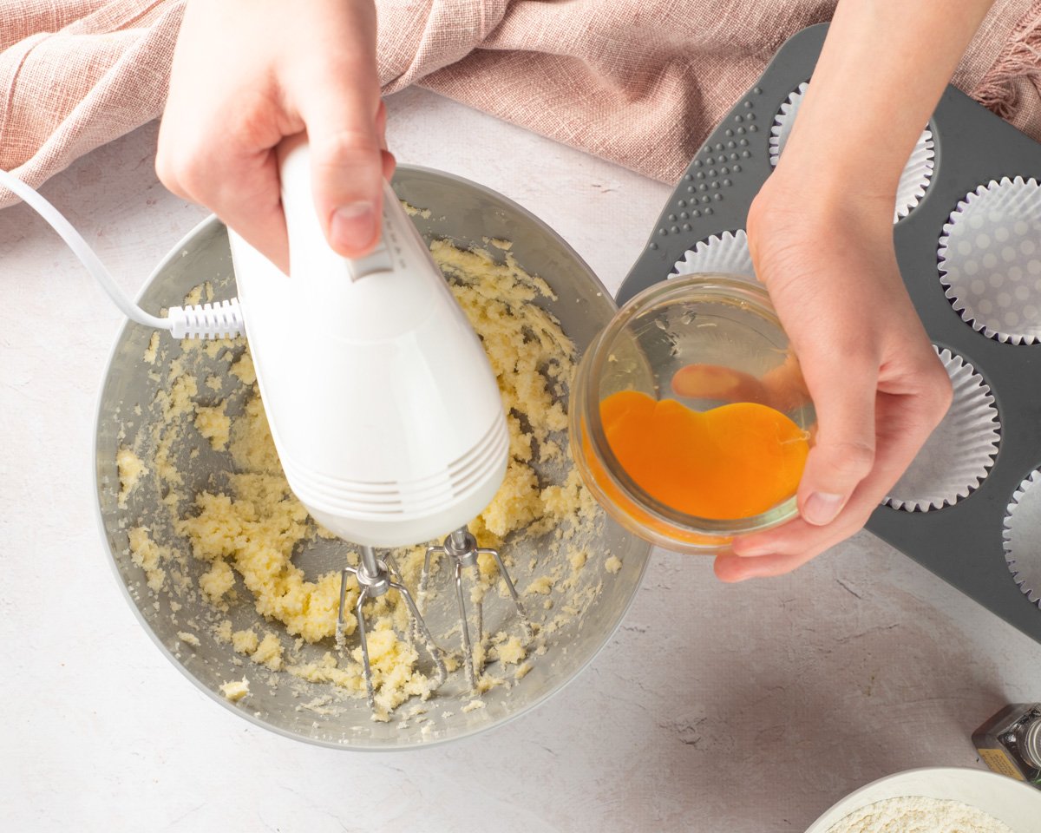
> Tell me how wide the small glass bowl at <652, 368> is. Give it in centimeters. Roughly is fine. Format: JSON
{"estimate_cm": 10}
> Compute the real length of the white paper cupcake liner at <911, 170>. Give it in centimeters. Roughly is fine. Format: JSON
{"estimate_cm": 7}
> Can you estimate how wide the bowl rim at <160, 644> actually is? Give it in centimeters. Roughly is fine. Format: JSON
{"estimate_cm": 22}
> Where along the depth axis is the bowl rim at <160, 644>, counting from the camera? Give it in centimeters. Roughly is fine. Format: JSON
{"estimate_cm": 51}
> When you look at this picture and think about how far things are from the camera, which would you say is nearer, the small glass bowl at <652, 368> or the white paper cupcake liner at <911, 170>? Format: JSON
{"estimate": "small glass bowl"}
